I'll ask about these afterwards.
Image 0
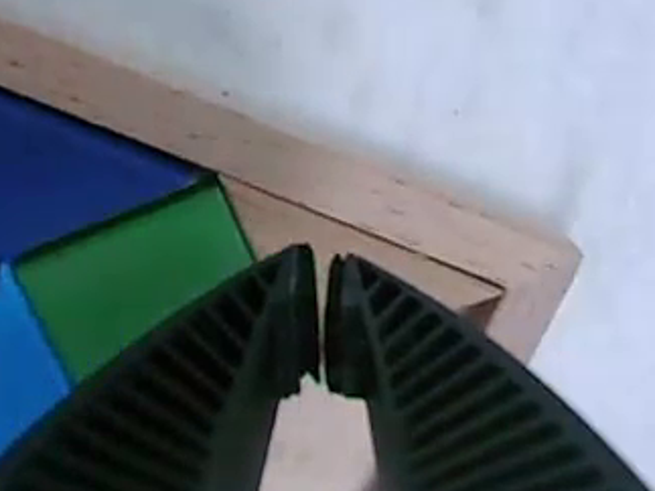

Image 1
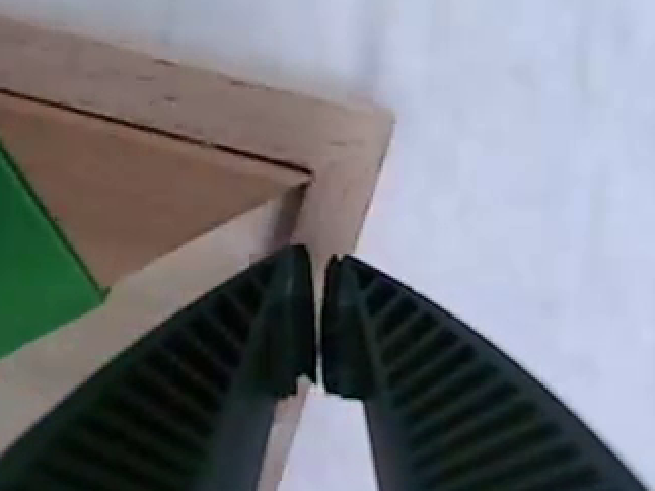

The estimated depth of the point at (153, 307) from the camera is 14.8 cm.
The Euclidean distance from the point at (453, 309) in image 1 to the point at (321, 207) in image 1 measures 2.8 cm.
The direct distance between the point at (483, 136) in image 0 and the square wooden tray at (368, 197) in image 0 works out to 2.2 cm.
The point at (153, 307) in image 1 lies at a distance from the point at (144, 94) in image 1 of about 3.5 cm.
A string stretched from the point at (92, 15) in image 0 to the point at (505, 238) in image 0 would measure 7.7 cm.
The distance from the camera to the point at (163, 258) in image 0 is 15.3 cm.
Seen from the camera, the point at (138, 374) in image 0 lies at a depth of 10.4 cm.
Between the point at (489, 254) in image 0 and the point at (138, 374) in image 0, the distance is 7.1 cm.
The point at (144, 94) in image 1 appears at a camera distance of 13.2 cm.
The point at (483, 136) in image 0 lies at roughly 15.2 cm from the camera.
